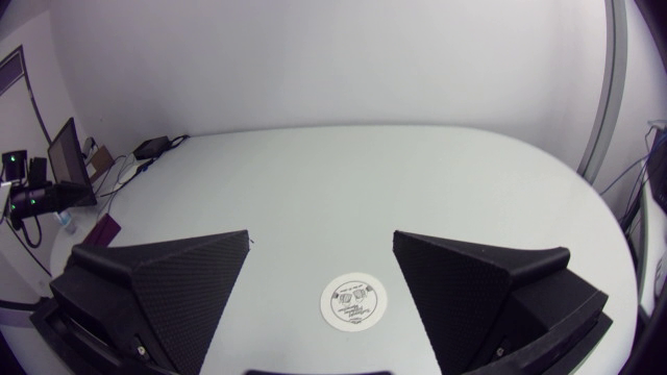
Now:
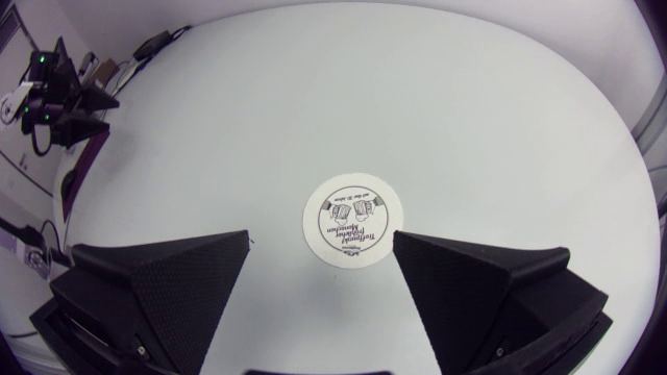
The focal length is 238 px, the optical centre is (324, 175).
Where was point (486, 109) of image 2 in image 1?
[440, 210]
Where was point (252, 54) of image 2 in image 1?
[257, 178]
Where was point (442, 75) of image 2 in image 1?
[407, 190]
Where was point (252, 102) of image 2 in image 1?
[267, 223]
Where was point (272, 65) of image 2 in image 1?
[277, 190]
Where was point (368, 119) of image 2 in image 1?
[357, 234]
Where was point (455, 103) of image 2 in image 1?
[417, 211]
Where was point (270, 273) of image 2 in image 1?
[303, 343]
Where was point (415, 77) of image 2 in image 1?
[387, 196]
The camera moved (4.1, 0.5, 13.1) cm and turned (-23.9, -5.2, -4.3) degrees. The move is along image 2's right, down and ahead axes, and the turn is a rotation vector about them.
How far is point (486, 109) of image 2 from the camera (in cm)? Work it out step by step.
Same point in image 1: (440, 210)
Lens distortion: too large to triangulate
Estimated depth ≈ 26.4 cm
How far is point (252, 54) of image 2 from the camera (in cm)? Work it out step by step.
Same point in image 1: (257, 178)
Lens distortion: too large to triangulate
Estimated depth ≈ 45.4 cm
